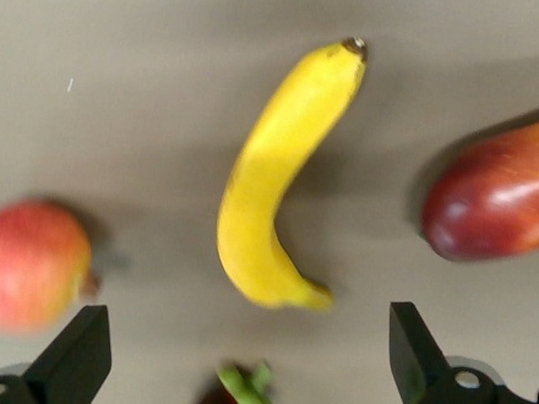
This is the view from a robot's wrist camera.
Input: Q: lateral offset of the pinkish-red fruit at <20, 266> from the end effector's fingertips. I need it in inches.
Output: 6 inches to the left
Input: For the fingertips to meet the banana at <278, 185>, what sideways, vertical and forward/back shift is required? I need it in inches.
Output: 0 inches to the right; 1 inch up; 4 inches forward
Input: Suppose you drive the end effector forward by 7 inches. Would you still come up short of the pinkish-red fruit at <20, 266>? Answer yes or no.
Output: no
